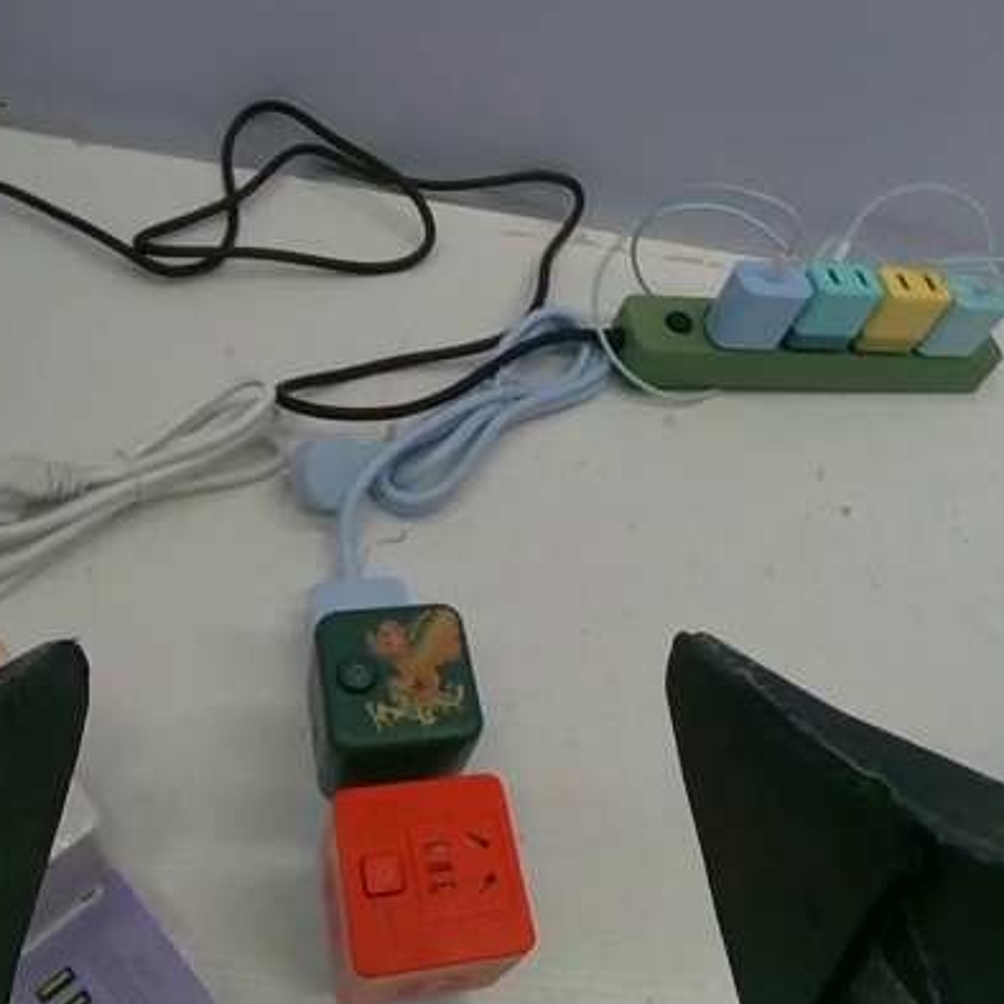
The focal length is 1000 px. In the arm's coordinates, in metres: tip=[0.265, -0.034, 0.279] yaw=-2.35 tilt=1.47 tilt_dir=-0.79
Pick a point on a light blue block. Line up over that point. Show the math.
Light blue block: at (760, 301)
Going straight down, the gripper lands at: (303, 987)
Gap right in the picture ≈ 0.220 m
Gap up in the picture ≈ 0.328 m
Picture right, in the arm's axes = (cos(yaw), sin(yaw)) = (cos(-2.35), sin(-2.35)) = (-0.703, -0.711)
Picture up, in the arm's axes = (-sin(yaw), cos(yaw)) = (0.711, -0.703)
Move = gap right × picture right + gap up × picture up = 0.220 × (-0.703, -0.711) + 0.328 × (0.711, -0.703) = (0.079, -0.387) m
Goal = tip + move = (0.265, -0.034) + (0.079, -0.387) = (0.344, -0.421) m
Distance to move = √(0.079² + (-0.387)²) = 0.395 m
Lined up already (within 0.02 m)? 0.395 ≥ 0.02, so no
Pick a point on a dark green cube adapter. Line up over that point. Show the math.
Dark green cube adapter: at (398, 717)
Going straight down, the gripper lands at: (303, 987)
Gap right in the picture ≈ 0.024 m
Gap up in the picture ≈ 0.073 m
Picture right, in the arm's axes = (cos(yaw), sin(yaw)) = (cos(-2.35), sin(-2.35)) = (-0.703, -0.711)
Picture up, in the arm's axes = (-sin(yaw), cos(yaw)) = (0.711, -0.703)
Move = gap right × picture right + gap up × picture up = 0.024 × (-0.703, -0.711) + 0.073 × (0.711, -0.703) = (0.035, -0.068) m
Goal = tip + move = (0.265, -0.034) + (0.035, -0.068) = (0.300, -0.102) m
Distance to move = √(0.035² + (-0.068)²) = 0.076 m
Lined up already (within 0.02 m)? 0.076 ≥ 0.02, so no
